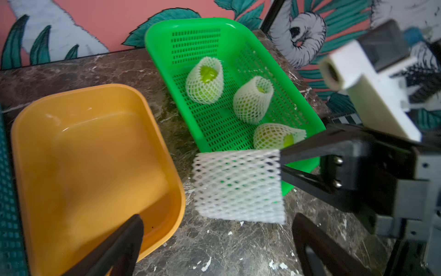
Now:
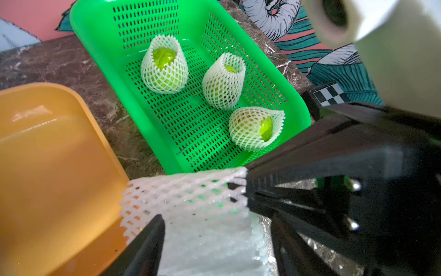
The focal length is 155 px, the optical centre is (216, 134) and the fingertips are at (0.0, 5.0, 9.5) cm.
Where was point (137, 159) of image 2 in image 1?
[174, 154]
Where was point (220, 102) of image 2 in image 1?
[247, 117]
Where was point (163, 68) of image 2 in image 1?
[206, 83]
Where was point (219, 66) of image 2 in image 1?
[252, 86]
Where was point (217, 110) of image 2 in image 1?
[243, 123]
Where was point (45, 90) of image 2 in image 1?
[119, 89]
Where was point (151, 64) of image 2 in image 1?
[197, 78]
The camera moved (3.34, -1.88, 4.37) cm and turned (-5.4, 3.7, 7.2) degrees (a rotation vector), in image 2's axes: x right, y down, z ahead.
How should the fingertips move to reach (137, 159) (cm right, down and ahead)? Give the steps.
Same point in image 1: (174, 154)
Lens distortion: small
With the camera's turn undone = (174, 154) rotated by (5.4, -3.7, -7.2) degrees = (165, 145)
Disparity in x = 165 − 137 = 28 px
Pixels from centre = 165 − 216 = -51 px
Depth = (focal length × move right − pixels from centre × move ahead) / disparity = (155 × 3.34 − (-51) × 4.37) / 28 = (517.7 − (-222.87)) / 28 = 740.57 / 28 = 26.4 cm
Right of the camera ≈ -13.4 cm
Down from the camera ≈ 4.1 cm
From the fingertips = (right, down, depth) − fingertips = (-13.4, 4.1, 26.4) − (0.0, 5.0, 9.5) = (-13.4, -0.9, 16.9) cm
Between the fingers? no
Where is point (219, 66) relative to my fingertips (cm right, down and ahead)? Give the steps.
Same point in image 1: (252, 86)
Lens distortion: small
With the camera's turn undone = (252, 86) rotated by (5.4, -3.7, -7.2) degrees = (235, 66)
Disparity in x = 235 − 219 = 16 px
Pixels from centre = 235 − 216 = 19 px
Depth = (focal length × move right − pixels from centre × move ahead) / disparity = (155 × 3.34 − 19 × 4.37) / 16 = (517.7 − 83.03) / 16 = 434.67 / 16 = 27.2 cm
Right of the camera ≈ 0.6 cm
Down from the camera ≈ -11.1 cm
From the fingertips = (right, down, depth) − fingertips = (0.6, -11.1, 27.2) − (0.0, 5.0, 9.5) = (0.6, -16.1, 17.7) cm
Between the fingers? no
